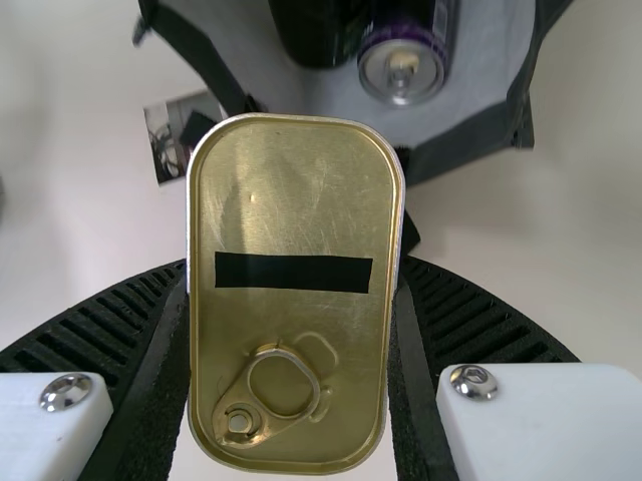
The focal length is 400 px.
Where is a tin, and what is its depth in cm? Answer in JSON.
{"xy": [406, 50], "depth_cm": 24.5}
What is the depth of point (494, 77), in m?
0.192
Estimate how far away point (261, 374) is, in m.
0.105
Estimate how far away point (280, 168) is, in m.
0.101
